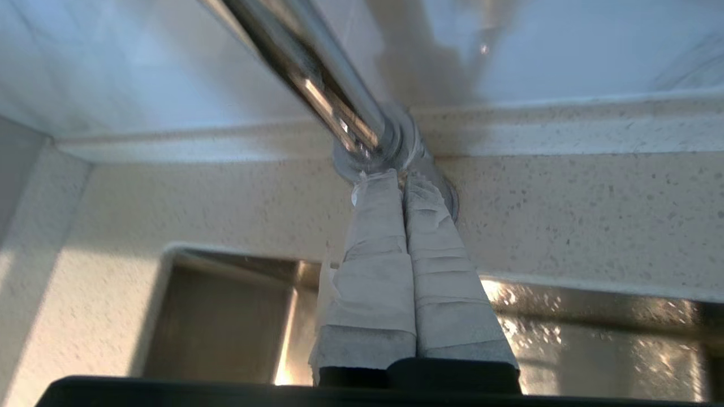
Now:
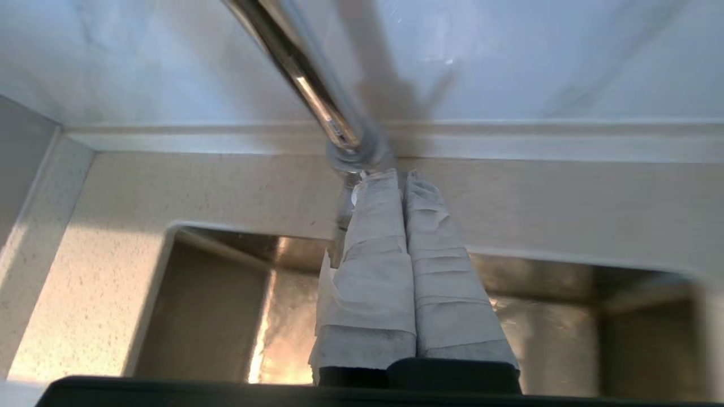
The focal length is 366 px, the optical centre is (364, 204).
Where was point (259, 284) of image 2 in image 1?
[279, 308]
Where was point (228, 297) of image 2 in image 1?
[242, 325]
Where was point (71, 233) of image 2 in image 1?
[65, 258]
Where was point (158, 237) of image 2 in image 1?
[153, 263]
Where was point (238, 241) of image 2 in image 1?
[249, 265]
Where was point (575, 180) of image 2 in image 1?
[695, 179]
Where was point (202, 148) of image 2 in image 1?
[199, 156]
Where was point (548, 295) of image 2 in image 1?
[632, 324]
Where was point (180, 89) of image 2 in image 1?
[156, 83]
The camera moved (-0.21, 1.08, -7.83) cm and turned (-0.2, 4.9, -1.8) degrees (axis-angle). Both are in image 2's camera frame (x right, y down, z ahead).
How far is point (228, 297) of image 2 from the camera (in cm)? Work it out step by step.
In image 1: (242, 325)
Lens distortion: small
Corrected for the turn = (242, 325) rotated by (0.2, -4.9, 1.8) degrees = (202, 323)
Disparity in x = 202 - 228 = -26 px
Pixels from centre = 202 - 364 = -162 px
Depth = (focal length × move right - pixels from centre × move ahead) / disparity = (366 × (-0.21) - (-162) × (-7.83)) / (-26) = (-76.86 - 1268.46) / (-26) = -1345.32 / (-26) = 51.7 cm
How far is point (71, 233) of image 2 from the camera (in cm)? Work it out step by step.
In image 1: (65, 258)
Lens distortion: small
Corrected for the turn = (65, 258) rotated by (0.2, -4.9, 1.8) degrees = (7, 250)
Disparity in x = 7 - 71 = -64 px
Pixels from centre = 7 - 364 = -357 px
Depth = (focal length × move right - pixels from centre × move ahead) / disparity = (366 × (-0.21) - (-357) × (-7.83)) / (-64) = (-76.86 - 2795.31) / (-64) = -2872.17 / (-64) = 44.9 cm
